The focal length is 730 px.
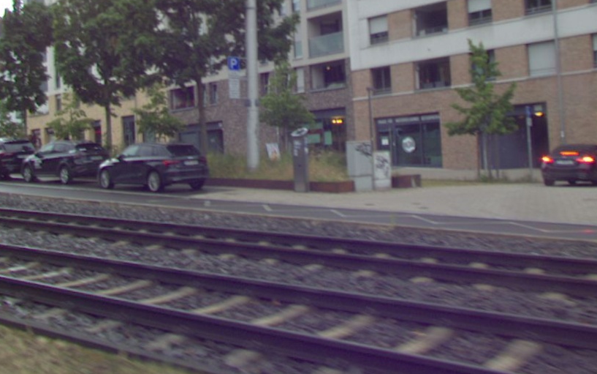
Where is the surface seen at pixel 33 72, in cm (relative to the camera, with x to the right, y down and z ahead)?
(-1275, -529, 3401)

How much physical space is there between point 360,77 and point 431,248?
112 ft

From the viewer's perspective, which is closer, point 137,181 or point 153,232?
point 153,232

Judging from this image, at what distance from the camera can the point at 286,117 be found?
122ft

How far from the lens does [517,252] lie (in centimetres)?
977

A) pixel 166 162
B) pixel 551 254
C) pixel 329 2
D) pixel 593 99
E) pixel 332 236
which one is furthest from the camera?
pixel 329 2

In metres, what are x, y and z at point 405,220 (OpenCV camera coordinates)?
(1.99, 0.60, 13.95)

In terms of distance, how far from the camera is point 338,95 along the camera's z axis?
4401cm

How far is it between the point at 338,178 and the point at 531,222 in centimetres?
745

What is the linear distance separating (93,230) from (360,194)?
29.0 feet

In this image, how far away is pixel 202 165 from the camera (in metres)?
21.5

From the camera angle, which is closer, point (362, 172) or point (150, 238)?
point (150, 238)

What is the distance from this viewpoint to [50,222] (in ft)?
44.7

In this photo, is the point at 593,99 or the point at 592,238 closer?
the point at 592,238

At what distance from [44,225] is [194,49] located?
16.7 m

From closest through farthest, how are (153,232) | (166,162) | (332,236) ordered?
(332,236)
(153,232)
(166,162)

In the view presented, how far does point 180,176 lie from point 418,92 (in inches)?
870

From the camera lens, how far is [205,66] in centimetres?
2322

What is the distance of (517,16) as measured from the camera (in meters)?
35.7

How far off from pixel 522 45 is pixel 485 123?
329 inches

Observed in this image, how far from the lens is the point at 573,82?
34.2 metres

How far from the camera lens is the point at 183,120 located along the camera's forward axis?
180 ft

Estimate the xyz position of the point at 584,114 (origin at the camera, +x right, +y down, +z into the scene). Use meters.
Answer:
(13.01, -3.25, 33.96)
